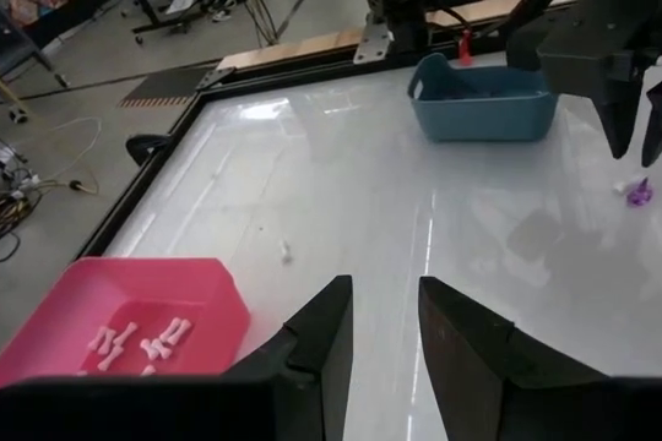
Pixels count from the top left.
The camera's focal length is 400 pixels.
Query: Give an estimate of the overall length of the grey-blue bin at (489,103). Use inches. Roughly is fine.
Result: 6 inches
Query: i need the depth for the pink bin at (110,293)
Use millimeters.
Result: 406 millimeters
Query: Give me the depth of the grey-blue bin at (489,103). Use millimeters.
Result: 382 millimeters
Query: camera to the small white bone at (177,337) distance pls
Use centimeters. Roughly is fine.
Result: 37 centimeters
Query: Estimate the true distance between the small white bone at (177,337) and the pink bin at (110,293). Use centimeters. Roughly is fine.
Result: 10 centimeters
